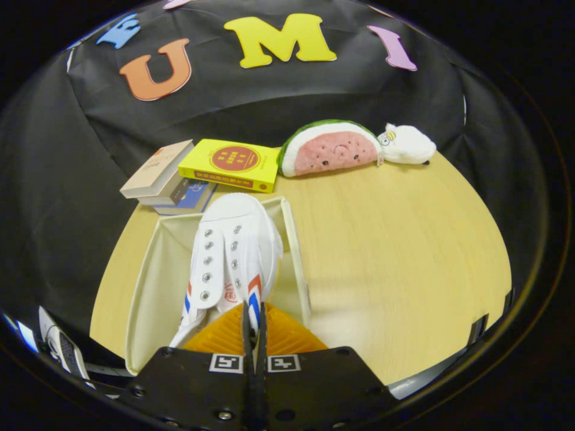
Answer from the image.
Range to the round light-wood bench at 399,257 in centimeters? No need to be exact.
32
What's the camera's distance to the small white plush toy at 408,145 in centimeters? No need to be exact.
45
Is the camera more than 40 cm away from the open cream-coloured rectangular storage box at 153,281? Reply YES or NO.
NO
